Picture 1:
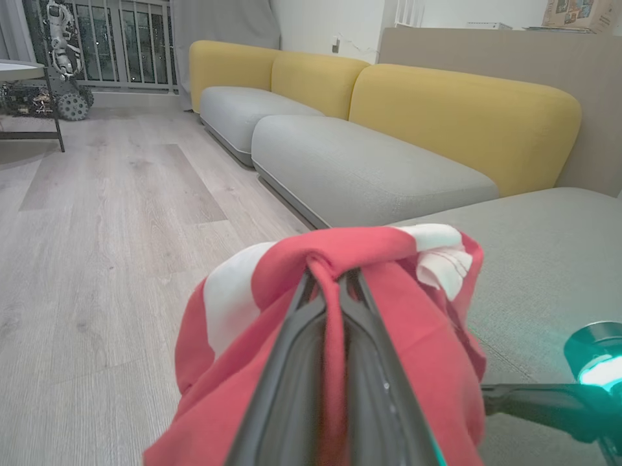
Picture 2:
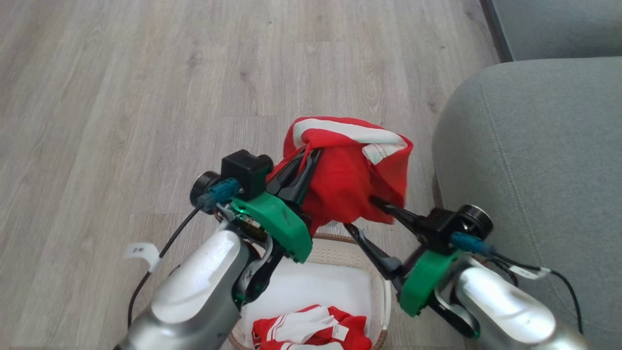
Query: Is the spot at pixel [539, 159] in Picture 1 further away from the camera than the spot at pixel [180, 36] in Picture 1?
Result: no
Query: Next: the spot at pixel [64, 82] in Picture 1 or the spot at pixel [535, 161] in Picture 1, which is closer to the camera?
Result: spot at pixel [535, 161] in Picture 1
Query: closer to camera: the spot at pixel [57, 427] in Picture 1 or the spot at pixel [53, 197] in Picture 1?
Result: spot at pixel [57, 427] in Picture 1
